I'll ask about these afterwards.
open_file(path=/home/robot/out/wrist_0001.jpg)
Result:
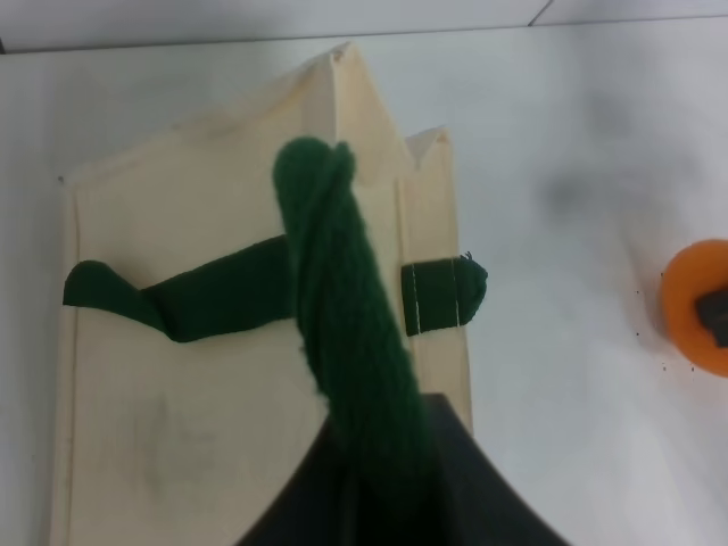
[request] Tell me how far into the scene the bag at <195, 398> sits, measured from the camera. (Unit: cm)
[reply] roughly 39.6 centimetres
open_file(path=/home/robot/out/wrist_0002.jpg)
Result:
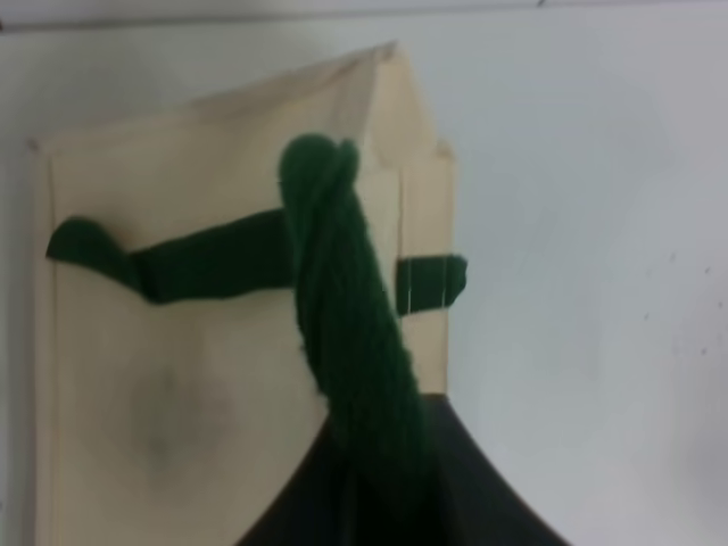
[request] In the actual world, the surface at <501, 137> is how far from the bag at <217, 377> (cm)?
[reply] roughly 28.5 centimetres
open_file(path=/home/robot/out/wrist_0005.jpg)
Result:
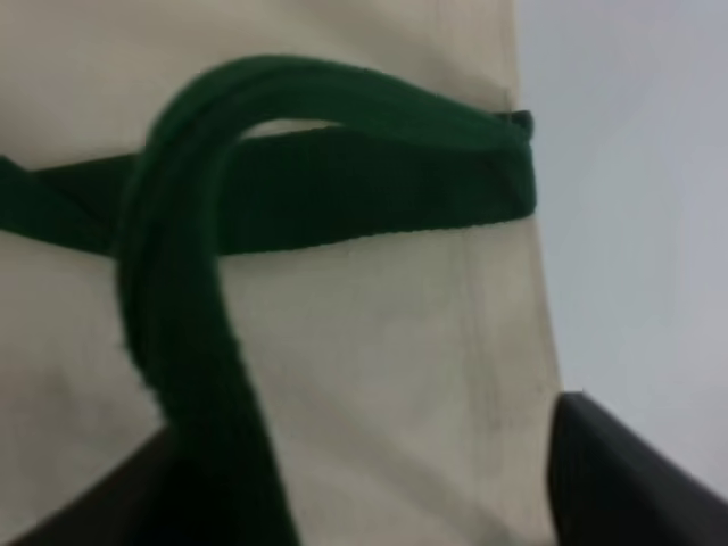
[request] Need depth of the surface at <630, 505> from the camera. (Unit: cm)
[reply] roughly 9.0 centimetres
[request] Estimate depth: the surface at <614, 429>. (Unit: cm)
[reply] roughly 10.7 centimetres
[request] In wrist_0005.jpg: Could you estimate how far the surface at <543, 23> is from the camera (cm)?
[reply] roughly 31.5 centimetres
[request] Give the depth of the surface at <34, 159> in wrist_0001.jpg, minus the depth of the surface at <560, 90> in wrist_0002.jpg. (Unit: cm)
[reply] -11.7 centimetres
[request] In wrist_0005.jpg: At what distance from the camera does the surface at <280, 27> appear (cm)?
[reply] roughly 27.7 centimetres
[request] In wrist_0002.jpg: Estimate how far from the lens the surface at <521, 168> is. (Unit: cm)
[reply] roughly 53.4 centimetres
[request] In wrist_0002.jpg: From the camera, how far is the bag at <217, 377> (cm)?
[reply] roughly 39.9 centimetres
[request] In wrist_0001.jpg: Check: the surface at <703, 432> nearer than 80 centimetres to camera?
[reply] yes
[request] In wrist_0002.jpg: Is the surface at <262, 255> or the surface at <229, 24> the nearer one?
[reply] the surface at <262, 255>
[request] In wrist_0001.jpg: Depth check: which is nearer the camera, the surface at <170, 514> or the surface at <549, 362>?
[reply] the surface at <170, 514>
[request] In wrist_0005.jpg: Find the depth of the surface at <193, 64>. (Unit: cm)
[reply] roughly 26.7 centimetres
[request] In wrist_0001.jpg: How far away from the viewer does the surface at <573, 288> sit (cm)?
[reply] roughly 54.7 centimetres
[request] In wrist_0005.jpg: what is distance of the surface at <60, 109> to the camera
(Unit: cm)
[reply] roughly 25.3 centimetres
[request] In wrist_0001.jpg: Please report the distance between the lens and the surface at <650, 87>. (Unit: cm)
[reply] roughly 60.2 centimetres
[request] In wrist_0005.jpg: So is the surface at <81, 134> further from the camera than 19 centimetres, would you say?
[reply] yes
